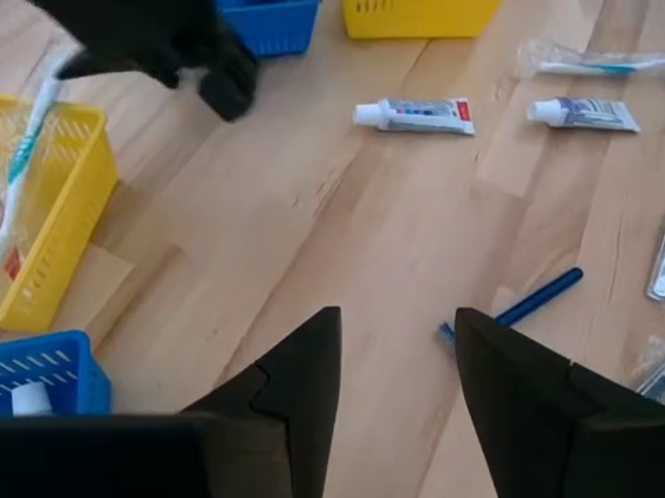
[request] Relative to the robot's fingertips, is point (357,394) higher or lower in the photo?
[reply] Lower
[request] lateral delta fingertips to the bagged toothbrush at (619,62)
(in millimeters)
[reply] 231 millimeters to the right
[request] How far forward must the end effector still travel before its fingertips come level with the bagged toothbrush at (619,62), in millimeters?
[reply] About 355 millimeters
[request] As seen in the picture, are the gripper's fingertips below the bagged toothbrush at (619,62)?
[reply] Yes
